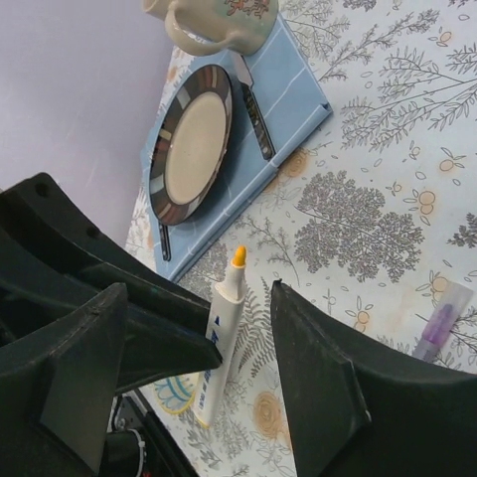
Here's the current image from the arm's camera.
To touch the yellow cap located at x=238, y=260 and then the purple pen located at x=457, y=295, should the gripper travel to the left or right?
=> right
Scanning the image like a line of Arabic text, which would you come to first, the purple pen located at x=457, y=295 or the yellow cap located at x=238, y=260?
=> the purple pen
